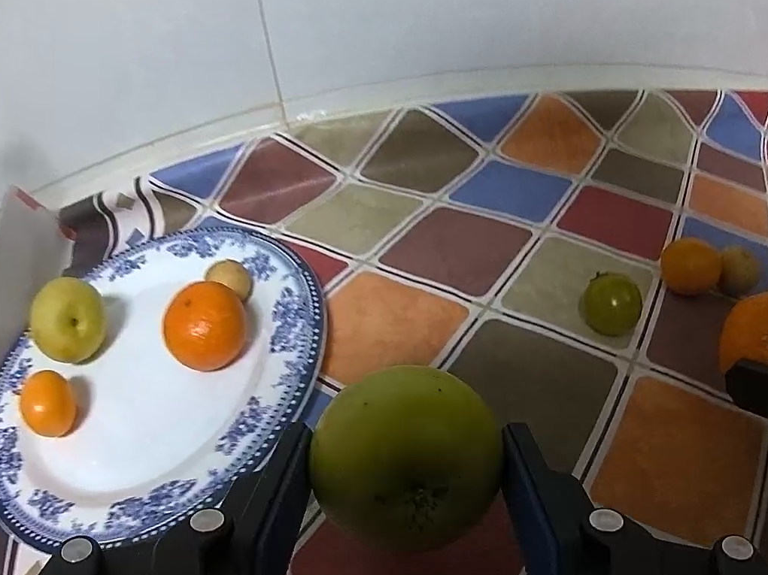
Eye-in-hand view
> What's the actual width across the big green fruit located at x=408, y=447?
about 4.5 cm
